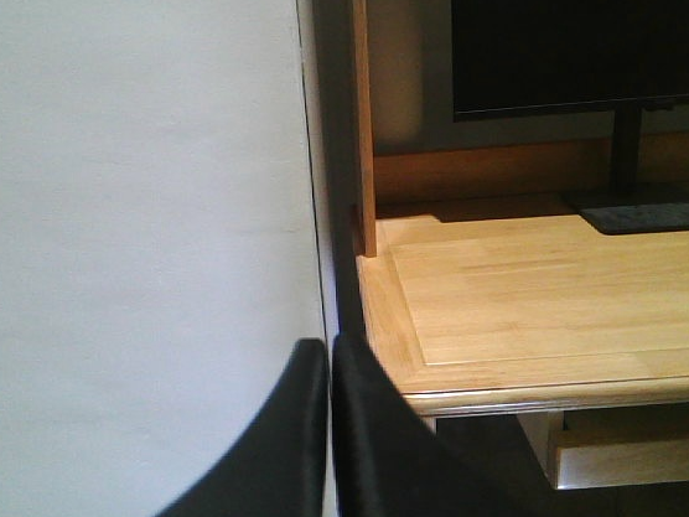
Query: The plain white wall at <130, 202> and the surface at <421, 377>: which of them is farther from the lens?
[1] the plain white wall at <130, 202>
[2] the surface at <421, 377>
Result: 1
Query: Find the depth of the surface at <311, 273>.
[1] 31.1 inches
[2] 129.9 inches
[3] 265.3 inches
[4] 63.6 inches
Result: 1
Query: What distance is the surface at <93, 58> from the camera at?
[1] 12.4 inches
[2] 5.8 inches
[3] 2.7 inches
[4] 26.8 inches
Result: 4
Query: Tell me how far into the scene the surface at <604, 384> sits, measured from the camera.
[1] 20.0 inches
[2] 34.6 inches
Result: 1
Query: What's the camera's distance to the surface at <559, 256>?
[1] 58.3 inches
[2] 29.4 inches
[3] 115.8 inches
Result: 2
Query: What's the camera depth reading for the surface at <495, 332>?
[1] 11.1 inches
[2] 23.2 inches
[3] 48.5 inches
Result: 2
